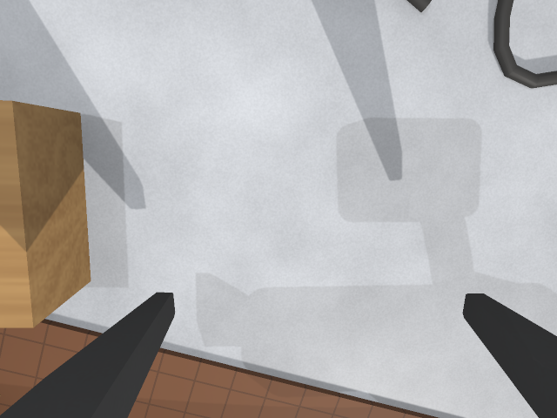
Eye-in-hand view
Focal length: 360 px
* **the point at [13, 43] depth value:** 0.112 m.
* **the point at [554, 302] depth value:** 0.138 m.
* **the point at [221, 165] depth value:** 0.122 m.
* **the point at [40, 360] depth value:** 0.128 m.
